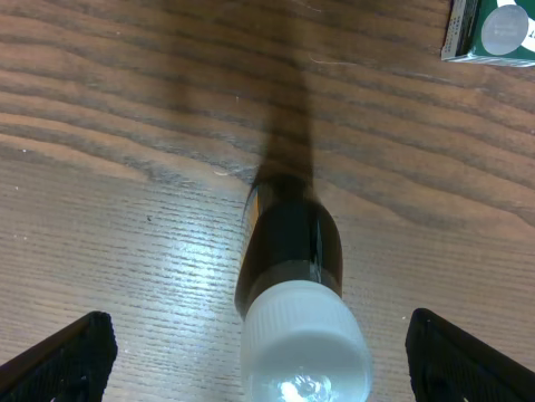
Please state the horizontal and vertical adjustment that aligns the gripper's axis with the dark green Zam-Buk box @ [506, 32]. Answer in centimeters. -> right by 10.0, up by 7.0
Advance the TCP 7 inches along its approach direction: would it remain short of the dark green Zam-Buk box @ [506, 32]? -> No.
